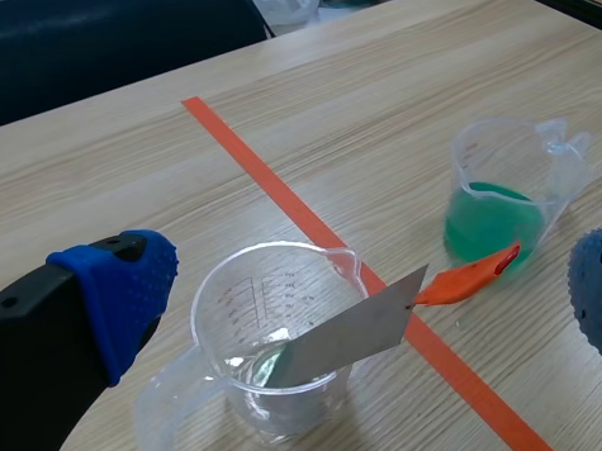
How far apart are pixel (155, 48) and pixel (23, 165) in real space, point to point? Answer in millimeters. ~213 mm.
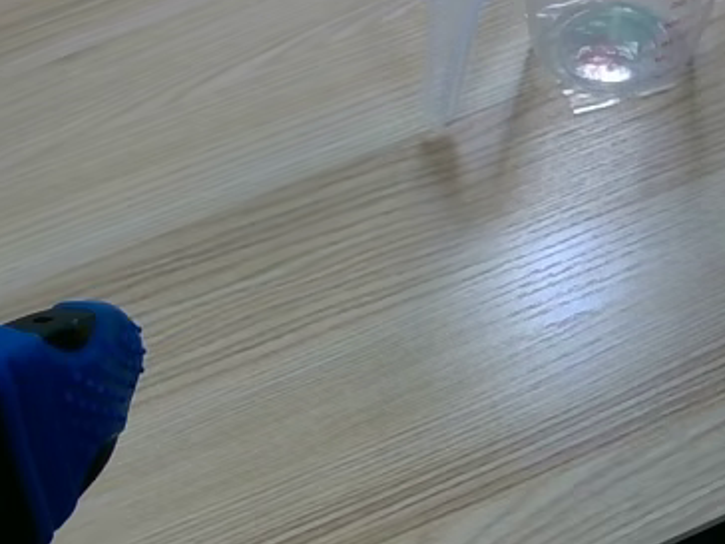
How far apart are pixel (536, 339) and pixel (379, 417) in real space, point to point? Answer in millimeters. ~67 mm.
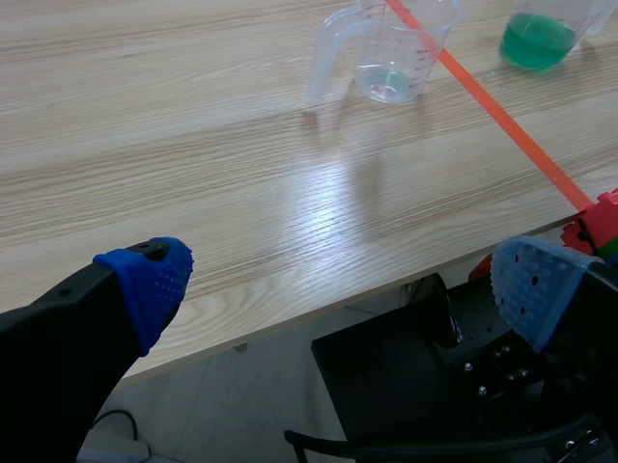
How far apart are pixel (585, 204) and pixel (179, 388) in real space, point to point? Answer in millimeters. ~854 mm.
